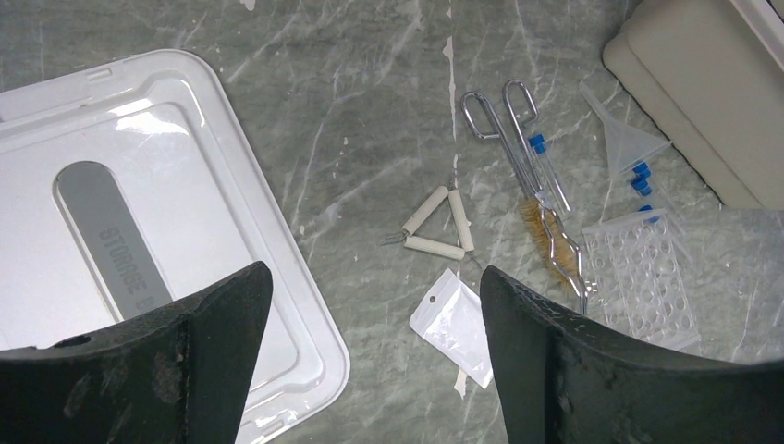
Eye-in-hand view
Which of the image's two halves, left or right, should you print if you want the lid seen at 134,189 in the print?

Left

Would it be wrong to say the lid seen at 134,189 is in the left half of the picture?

No

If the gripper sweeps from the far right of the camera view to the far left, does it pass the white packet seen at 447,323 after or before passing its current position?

Before

